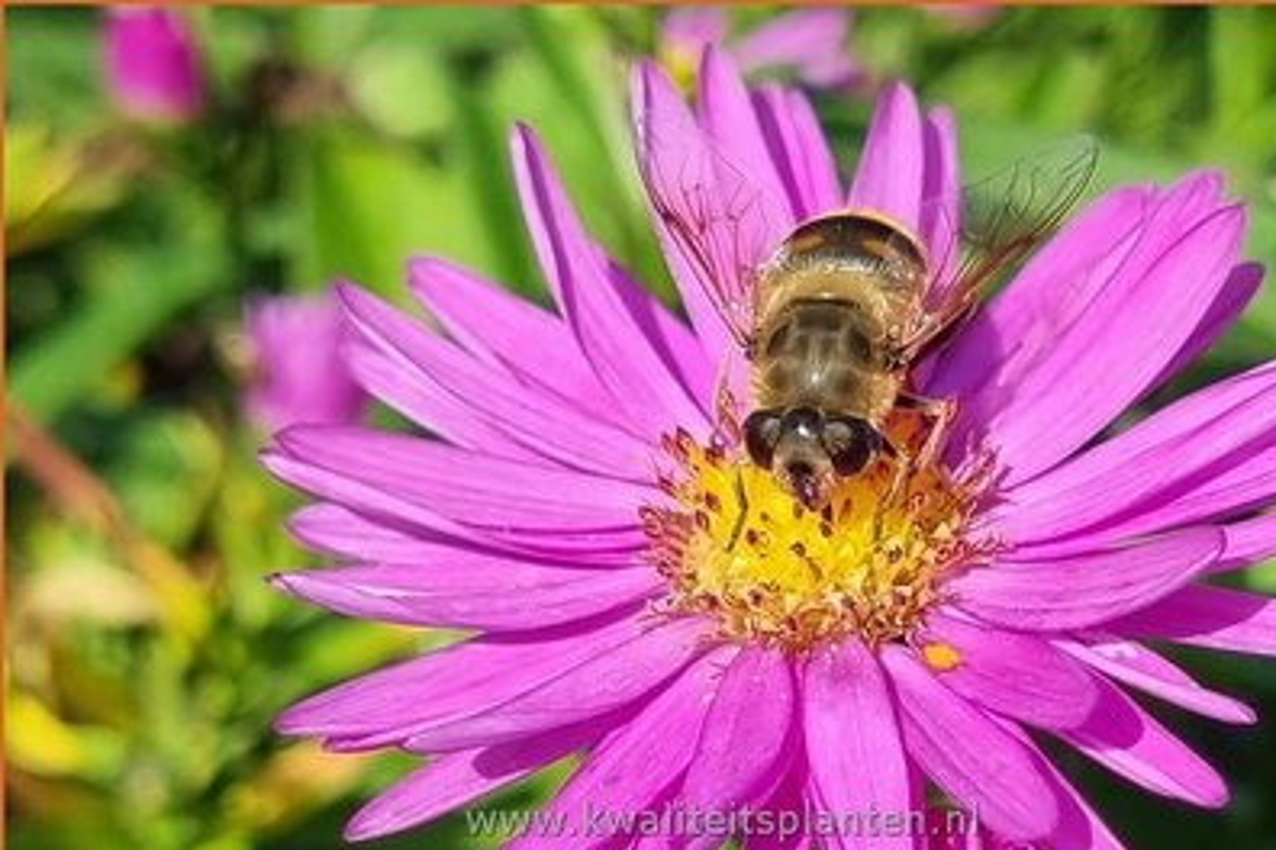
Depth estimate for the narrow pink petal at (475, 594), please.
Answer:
11.1 cm
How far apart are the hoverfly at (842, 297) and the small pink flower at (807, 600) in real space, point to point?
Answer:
1.0 cm
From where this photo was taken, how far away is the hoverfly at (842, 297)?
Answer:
11.6 cm
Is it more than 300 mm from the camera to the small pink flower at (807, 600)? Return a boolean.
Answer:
false
